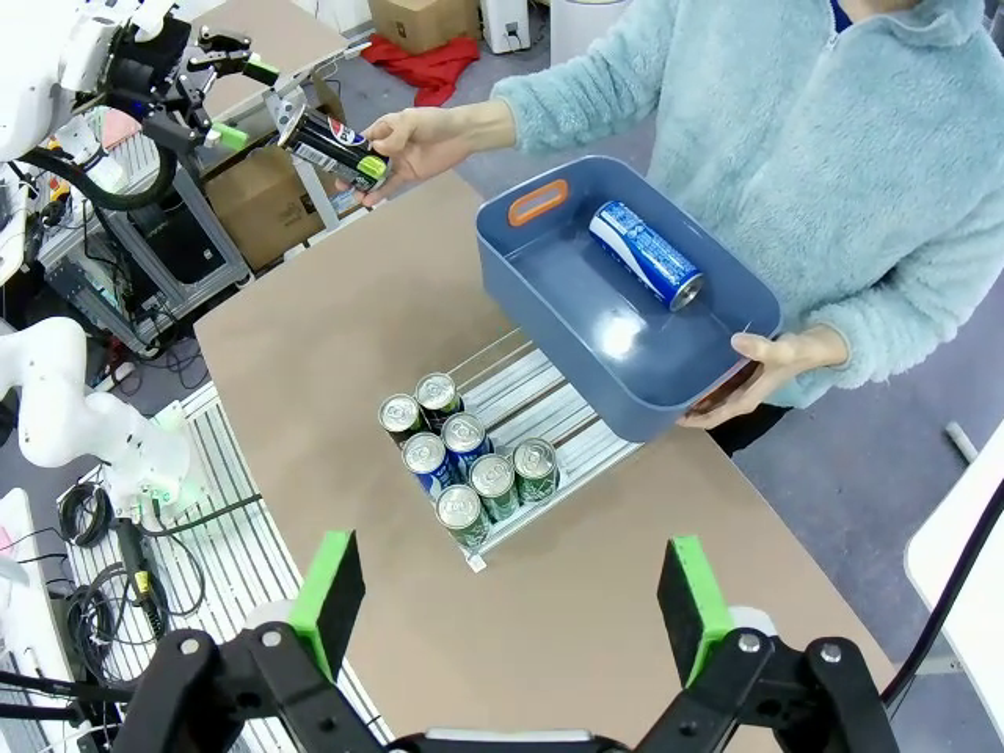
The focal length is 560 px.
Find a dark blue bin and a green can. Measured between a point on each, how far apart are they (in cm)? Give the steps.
Dark blue bin: pixel (639, 360), depth ≈ 56.8 cm
Green can: pixel (535, 458), depth ≈ 64.5 cm
Gap across the image ≈ 15.0 cm
Depth gap = 64.5 - 56.8 = 7.7 cm
Straight-line distance = sqrt(gap across the image^2 + depth gap^2) = sqrt(15.0^2 + 7.7^2) = 16.9 cm
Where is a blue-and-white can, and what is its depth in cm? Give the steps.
Pixel: (664, 270)
Opposite edges: (599, 210), (692, 297)
Size in pixels = sqrt((692 - 599)^2 + (297 - 210)^2) = 127 px
Physical size ≈ 13.7 cm
Distance from the camera = focal length * physical size / size in pixels = 560 * 13.7 / 127 = 60.4 cm
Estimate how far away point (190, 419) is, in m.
1.04
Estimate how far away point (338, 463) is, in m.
0.82
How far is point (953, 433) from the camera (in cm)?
156.0
